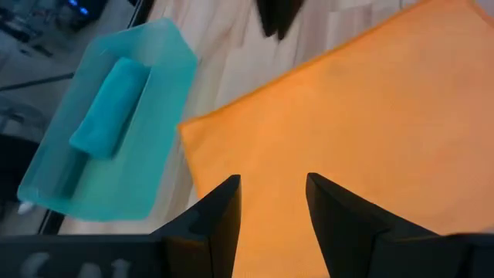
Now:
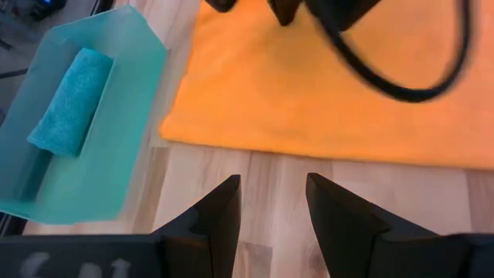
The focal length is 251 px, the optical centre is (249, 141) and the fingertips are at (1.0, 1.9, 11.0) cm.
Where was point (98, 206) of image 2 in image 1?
[130, 207]
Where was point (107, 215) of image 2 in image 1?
[137, 215]
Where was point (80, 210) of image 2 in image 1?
[115, 209]
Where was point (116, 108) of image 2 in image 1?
[150, 115]
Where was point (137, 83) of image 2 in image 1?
[170, 91]
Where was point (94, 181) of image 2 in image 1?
[128, 183]
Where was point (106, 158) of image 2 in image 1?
[140, 162]
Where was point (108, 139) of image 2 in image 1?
[142, 144]
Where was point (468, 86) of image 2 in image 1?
out of view
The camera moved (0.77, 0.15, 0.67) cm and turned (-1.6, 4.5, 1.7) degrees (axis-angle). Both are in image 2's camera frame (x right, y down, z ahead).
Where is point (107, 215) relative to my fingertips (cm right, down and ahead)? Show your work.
Same point in image 1: (137, 215)
Lens distortion: small
Corrected for the turn = (137, 215) rotated by (1.6, -4.5, -1.7) degrees = (116, 214)
Disparity in x = 116 - 107 = 9 px, too small to triangulate
Depth by eye ~ 26.3 cm
Right of the camera = (x - centre x) * depth / focal length = (107 - 249) * 26.3 / 251 = -14.9 cm
Down from the camera = (y - centre y) * depth / focal length = (215 - 141) * 26.3 / 251 = 7.8 cm
Offset = (right, down, depth) - fingertips = (-14.9, 7.8, 26.3) - (1.0, 1.9, 11.0) = (-15.9, 5.9, 15.3) cm
Between the fingers? no
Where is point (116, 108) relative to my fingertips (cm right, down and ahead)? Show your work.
Same point in image 1: (150, 115)
Lens distortion: small
Corrected for the turn = (150, 115) rotated by (1.6, -4.5, -1.7) degrees = (125, 110)
Disparity in x = 125 - 116 = 9 px, too small to triangulate
Depth by eye ~ 27.0 cm
Right of the camera ~ -14.5 cm
Down from the camera ~ -3.6 cm
Offset = (right, down, depth) - fingertips = (-14.5, -3.6, 27.0) - (1.0, 1.9, 11.0) = (-15.5, -5.5, 16.0) cm
Between the fingers? no
